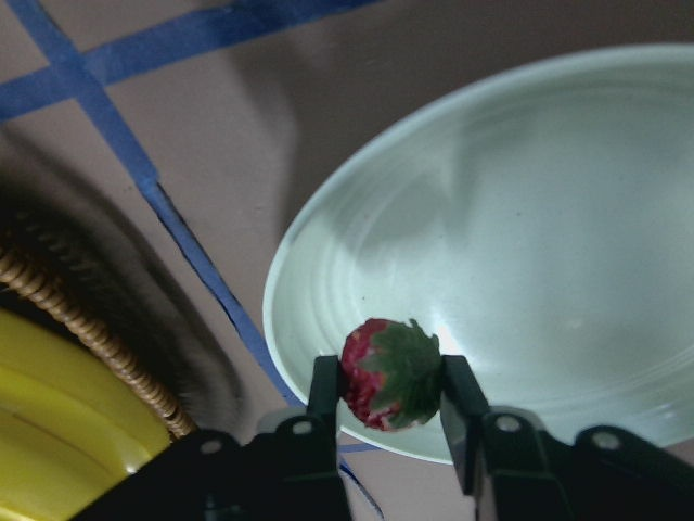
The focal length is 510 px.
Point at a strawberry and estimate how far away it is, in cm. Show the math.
Location: (392, 360)
Opposite edges: (390, 320), (390, 430)
Size in the image = 430 − 320 = 110 px
True size ≈ 3.0 cm
Distance = focal length × true size ÷ size in the image = 510 × 3.0 ÷ 110 = 13.9 cm
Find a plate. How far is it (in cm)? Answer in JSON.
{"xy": [516, 219], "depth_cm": 15.9}
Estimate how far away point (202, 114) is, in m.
0.145
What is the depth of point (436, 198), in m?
0.152
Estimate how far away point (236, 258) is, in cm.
18.5
